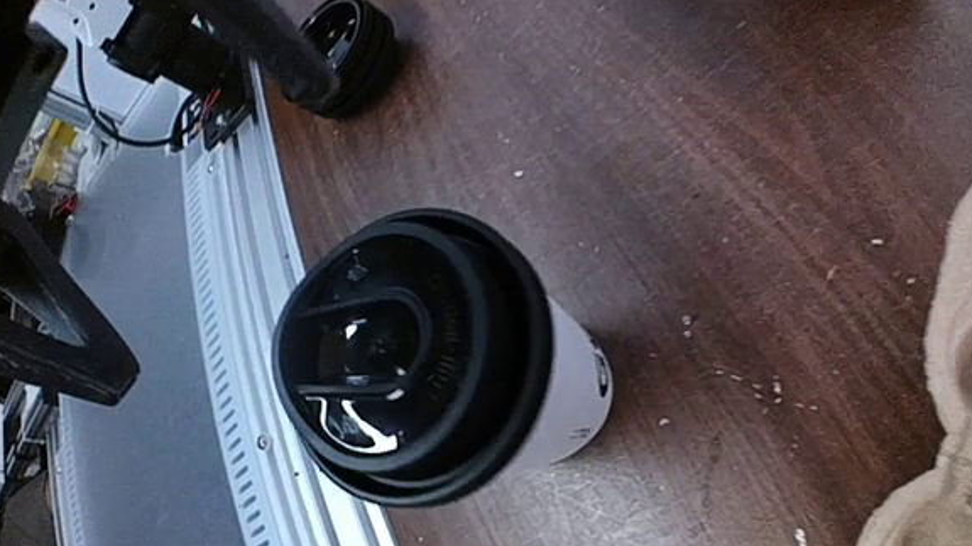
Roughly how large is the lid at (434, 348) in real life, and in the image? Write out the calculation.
Physical size ≈ 8.1 cm
Edges: (288, 411), (545, 302)
Apparent size = √((545 - 288)² + (411 - 302)²) = 279 px
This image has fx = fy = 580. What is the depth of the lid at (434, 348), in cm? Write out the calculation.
Depth = focal length · physical size / apparent size = 580 · 8.1 / 279 = 16.8 cm
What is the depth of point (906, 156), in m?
0.199
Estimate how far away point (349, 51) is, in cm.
33.5
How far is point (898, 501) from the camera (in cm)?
14.8
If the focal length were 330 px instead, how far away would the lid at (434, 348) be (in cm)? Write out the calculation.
Depth = focal length · physical size / apparent size = 330 · 8.1 / 279 = 9.6 cm
